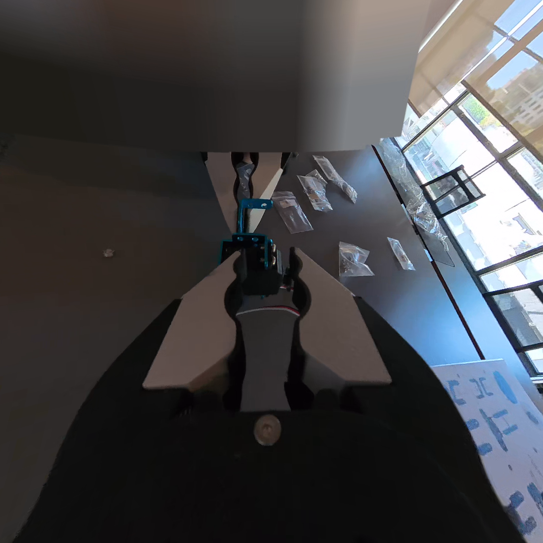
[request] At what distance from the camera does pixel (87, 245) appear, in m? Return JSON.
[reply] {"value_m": 0.153}
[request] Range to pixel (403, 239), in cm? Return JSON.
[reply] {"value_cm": 43.3}
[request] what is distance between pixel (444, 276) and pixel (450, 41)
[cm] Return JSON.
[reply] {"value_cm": 508.3}
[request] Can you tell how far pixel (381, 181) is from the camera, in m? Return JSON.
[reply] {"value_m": 0.527}
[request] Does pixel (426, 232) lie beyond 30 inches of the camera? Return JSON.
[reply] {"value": false}
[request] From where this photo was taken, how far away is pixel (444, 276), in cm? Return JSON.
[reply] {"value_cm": 45.7}
